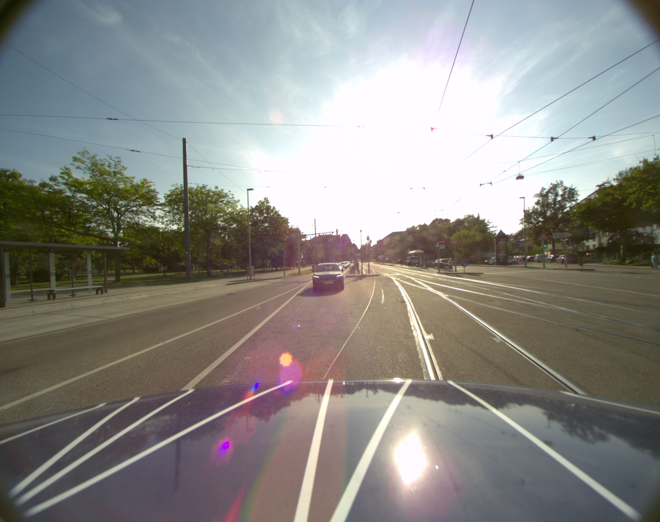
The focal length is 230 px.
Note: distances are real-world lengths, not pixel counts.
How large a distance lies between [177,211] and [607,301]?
1558 inches

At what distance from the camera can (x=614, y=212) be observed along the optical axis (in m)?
27.6

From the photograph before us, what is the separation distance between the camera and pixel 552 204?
49277 mm

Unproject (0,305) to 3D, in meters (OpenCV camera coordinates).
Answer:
(-12.18, 1.55, 8.53)

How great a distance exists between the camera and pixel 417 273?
23234mm

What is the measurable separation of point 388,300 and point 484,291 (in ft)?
15.5

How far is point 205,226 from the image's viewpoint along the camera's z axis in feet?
83.8

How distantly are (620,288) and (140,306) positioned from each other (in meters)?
20.5

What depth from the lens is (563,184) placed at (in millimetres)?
49581

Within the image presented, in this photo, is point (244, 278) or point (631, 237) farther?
point (631, 237)

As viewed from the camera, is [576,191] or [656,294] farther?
[576,191]

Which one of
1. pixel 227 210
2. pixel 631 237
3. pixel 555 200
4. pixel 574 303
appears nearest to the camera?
pixel 574 303

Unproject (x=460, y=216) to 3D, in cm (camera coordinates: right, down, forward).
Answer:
(4446, -1609, 7993)

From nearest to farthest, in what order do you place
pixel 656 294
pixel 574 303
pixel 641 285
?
1. pixel 574 303
2. pixel 656 294
3. pixel 641 285

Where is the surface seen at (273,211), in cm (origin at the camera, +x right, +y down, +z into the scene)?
(-954, -849, 3804)

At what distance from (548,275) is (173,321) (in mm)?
21555

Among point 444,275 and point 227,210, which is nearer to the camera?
point 444,275

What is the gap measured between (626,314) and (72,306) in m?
18.1

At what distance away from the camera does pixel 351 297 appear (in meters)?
10.4

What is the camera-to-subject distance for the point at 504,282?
1348cm

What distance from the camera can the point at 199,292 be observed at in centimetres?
1445

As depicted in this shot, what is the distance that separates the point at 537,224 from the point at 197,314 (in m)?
65.6

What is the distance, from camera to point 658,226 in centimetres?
3573
